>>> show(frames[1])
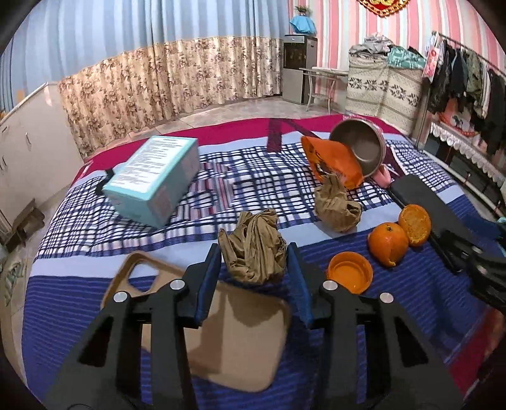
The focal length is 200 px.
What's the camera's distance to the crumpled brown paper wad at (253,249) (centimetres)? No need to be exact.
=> 11
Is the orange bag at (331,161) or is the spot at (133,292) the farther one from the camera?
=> orange bag at (331,161)
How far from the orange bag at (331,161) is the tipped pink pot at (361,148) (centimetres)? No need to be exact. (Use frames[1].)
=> 6
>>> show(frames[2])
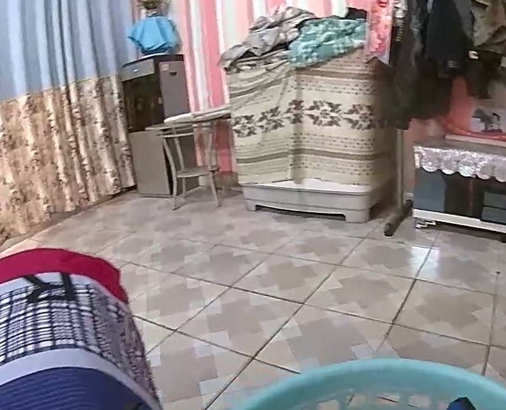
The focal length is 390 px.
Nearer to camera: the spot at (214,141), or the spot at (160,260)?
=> spot at (160,260)
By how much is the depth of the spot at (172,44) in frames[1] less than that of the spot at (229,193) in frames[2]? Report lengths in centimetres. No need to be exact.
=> 120
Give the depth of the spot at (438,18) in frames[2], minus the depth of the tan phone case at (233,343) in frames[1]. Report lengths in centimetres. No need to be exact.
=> 124
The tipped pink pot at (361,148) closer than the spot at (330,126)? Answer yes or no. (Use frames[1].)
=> yes
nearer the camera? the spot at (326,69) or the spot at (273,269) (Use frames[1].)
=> spot at (273,269)
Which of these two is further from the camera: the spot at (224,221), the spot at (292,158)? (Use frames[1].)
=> spot at (292,158)
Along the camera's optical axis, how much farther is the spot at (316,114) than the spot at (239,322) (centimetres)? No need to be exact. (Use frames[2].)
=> 64
